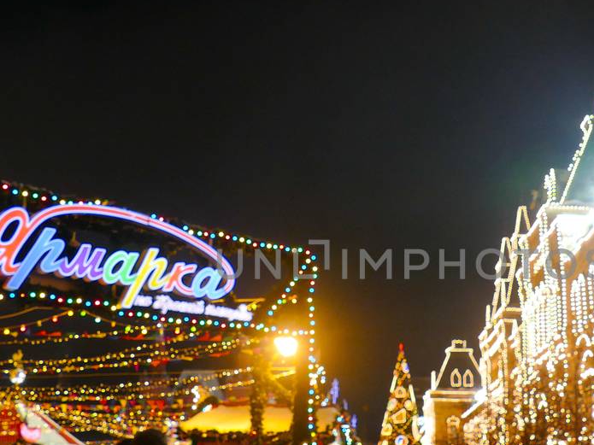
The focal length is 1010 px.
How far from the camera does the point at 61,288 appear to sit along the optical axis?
62.0 ft

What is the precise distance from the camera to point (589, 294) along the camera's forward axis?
161 feet

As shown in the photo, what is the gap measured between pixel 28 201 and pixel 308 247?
22.7 ft

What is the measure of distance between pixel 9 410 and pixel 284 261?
13.8 meters

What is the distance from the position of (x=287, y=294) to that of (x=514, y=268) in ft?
177

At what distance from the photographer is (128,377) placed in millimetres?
74966

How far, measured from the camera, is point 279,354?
29480 millimetres

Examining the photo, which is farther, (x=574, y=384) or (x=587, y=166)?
(x=587, y=166)

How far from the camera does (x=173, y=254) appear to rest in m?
20.6

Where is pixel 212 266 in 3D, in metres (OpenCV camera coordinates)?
(-1.73, 0.91, 21.20)

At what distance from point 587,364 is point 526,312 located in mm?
19602

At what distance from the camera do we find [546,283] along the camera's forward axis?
59.0 meters

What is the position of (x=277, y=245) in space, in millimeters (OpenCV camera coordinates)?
(-415, 514, 22403)

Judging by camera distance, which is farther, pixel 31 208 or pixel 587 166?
pixel 587 166

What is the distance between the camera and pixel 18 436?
102 feet

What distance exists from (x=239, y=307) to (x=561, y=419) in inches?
609

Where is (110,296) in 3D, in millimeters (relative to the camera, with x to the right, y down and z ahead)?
(-3481, 1414, 19521)

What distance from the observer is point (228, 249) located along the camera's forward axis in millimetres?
21902

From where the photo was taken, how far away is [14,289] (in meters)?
18.1

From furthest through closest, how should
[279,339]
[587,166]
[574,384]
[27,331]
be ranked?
1. [587,166]
2. [574,384]
3. [27,331]
4. [279,339]

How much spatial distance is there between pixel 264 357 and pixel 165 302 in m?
10.6

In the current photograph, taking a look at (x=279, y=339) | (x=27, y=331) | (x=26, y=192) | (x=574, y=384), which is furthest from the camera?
(x=574, y=384)
